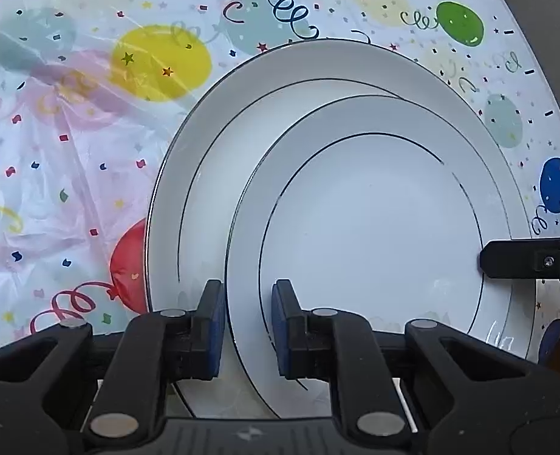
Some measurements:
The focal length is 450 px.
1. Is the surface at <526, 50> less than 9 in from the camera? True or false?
False
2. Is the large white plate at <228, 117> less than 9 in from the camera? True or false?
True
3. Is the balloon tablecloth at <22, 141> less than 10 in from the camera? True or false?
True
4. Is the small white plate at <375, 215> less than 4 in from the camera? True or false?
False
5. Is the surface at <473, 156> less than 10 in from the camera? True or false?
True
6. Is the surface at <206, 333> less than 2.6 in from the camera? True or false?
False
